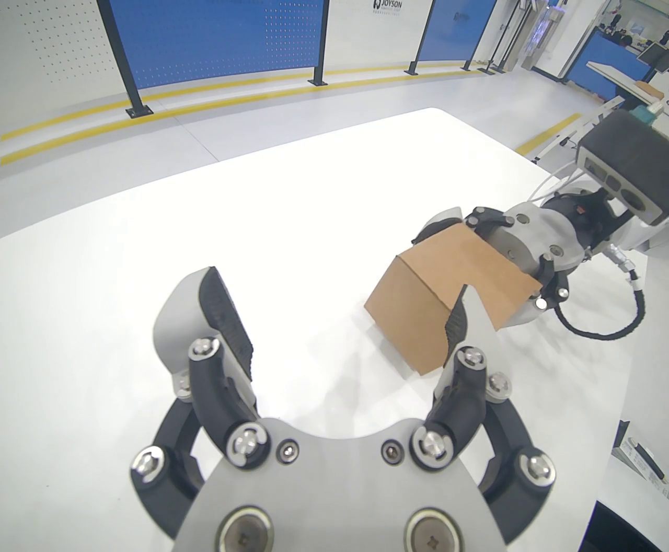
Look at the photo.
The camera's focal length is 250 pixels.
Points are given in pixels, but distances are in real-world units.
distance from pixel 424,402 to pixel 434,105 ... 111.4 inches
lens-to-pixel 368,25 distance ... 78.5 inches
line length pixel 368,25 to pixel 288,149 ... 98.4 inches
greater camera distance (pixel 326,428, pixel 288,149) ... Pixel 288,149
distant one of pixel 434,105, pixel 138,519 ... Pixel 434,105
